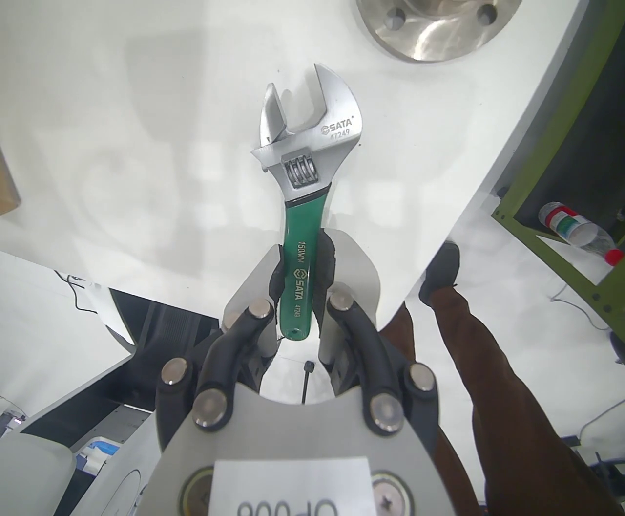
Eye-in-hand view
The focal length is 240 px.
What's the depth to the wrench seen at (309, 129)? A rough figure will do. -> 9 cm.
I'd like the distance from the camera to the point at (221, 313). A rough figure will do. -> 18 cm.
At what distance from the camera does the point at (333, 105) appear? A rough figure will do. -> 9 cm.
